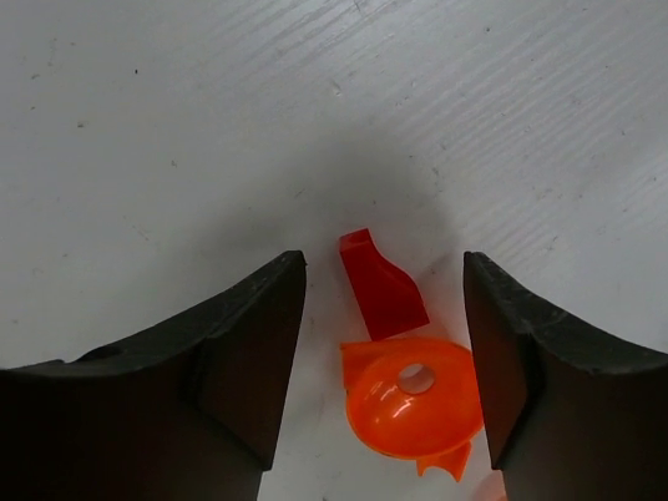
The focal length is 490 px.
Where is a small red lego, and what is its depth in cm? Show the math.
Position in the image: (383, 286)
Edge pixels: (362, 229), (401, 332)
Span in the image = sqrt((401 - 362)^2 + (332 - 229)^2) = 110 px
Real span: about 3.4 cm
Depth = focal length * real span / span in the image = 490 * 3.4 / 110 = 15.1 cm
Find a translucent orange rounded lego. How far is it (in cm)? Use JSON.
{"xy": [413, 395], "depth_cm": 16.3}
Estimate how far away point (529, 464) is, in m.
0.078
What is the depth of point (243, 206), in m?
0.151
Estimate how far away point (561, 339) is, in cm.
7.9
